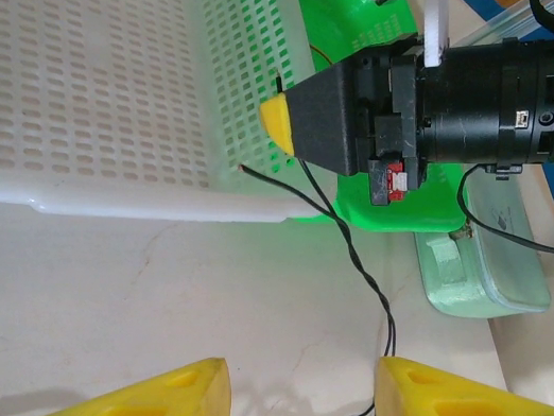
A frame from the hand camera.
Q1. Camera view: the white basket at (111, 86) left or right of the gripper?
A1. Left.

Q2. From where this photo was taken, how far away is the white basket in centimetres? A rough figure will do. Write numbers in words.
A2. Thirty-two centimetres.

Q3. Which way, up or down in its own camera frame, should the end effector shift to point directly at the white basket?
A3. Up.

